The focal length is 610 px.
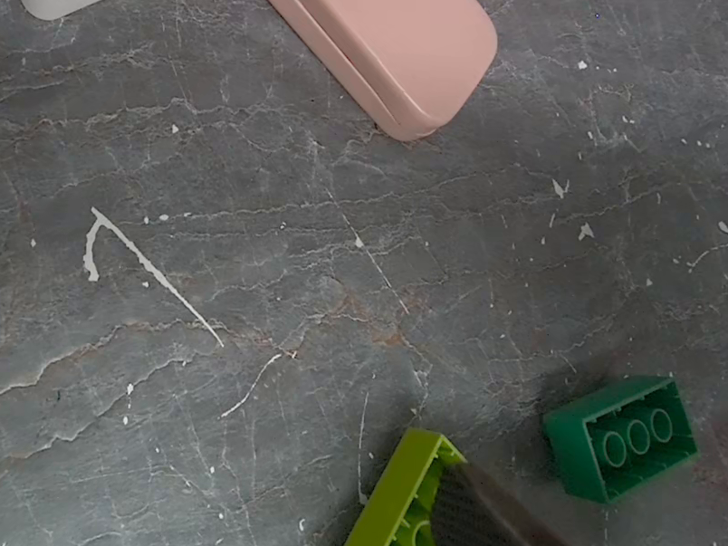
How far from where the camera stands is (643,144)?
0.40 m

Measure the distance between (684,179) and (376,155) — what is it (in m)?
0.21

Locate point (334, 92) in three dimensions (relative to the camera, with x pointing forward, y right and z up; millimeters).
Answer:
(275, -13, 75)

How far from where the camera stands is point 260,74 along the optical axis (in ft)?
0.83

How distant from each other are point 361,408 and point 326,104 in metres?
0.12

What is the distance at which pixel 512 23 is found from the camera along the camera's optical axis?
349 mm

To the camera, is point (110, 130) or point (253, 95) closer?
point (110, 130)

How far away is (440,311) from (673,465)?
115 mm

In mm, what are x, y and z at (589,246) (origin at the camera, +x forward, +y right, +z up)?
(358, 105, 16)

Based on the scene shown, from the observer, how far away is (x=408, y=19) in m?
0.27

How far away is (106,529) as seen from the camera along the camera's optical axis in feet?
0.66

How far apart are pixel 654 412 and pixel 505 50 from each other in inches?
6.68

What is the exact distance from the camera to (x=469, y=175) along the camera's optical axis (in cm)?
31.6

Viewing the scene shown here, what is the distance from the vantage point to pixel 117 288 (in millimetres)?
207

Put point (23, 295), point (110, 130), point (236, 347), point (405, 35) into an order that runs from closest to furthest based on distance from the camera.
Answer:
1. point (23, 295)
2. point (110, 130)
3. point (236, 347)
4. point (405, 35)

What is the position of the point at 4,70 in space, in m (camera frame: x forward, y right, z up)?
(0.187, -0.127, 0.067)

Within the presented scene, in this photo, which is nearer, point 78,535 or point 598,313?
point 78,535

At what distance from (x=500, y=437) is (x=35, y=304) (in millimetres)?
206

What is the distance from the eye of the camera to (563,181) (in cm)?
35.4

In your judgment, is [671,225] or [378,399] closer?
[378,399]

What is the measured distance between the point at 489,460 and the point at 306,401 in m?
0.09

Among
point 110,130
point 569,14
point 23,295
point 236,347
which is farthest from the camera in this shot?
point 569,14

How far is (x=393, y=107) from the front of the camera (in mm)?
269
